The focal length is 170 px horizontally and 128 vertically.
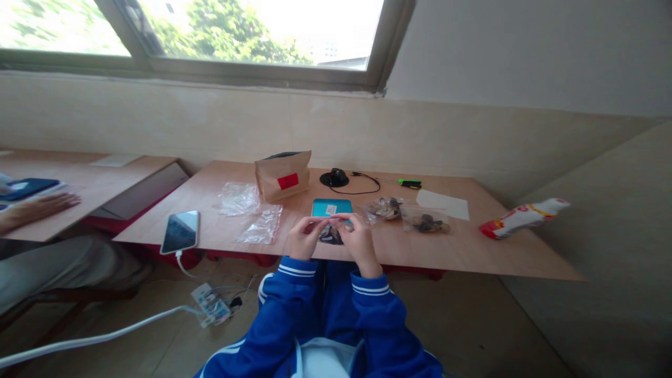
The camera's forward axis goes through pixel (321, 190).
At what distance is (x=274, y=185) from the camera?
1.742 ft

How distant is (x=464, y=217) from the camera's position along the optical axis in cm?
56.5

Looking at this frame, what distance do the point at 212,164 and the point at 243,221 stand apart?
47.4 centimetres

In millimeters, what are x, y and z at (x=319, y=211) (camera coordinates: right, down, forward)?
(-5, 90, 535)

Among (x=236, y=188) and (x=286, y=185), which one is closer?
(x=286, y=185)

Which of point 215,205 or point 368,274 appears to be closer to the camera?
point 368,274

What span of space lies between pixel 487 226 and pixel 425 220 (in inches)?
7.37

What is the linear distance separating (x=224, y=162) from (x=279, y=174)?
1.510ft

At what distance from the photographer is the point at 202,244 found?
1.487ft

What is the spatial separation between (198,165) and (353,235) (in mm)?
887

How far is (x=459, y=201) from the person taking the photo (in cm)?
63.1

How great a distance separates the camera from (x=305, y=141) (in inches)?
26.86

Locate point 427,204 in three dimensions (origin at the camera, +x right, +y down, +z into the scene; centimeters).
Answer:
(39.1, 7.1, 61.3)

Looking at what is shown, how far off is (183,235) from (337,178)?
0.562 metres

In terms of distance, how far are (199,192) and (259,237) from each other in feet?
1.143

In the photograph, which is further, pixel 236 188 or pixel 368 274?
pixel 236 188

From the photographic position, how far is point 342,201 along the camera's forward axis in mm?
576

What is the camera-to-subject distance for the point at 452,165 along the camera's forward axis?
710 millimetres

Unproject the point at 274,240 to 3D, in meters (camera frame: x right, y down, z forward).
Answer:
(-0.129, 0.187, 0.468)

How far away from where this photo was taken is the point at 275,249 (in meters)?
0.450

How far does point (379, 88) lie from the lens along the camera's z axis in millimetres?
522
